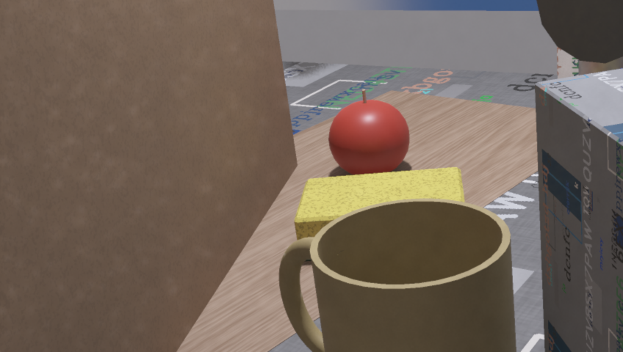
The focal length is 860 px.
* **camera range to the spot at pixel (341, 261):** 375 mm.
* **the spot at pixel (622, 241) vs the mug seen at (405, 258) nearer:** The spot at pixel (622, 241).
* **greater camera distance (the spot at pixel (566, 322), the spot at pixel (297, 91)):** The spot at pixel (297, 91).
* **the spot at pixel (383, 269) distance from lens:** 390 mm.
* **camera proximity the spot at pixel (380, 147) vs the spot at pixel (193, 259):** The spot at pixel (193, 259).
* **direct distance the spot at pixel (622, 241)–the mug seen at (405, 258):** 159 mm.
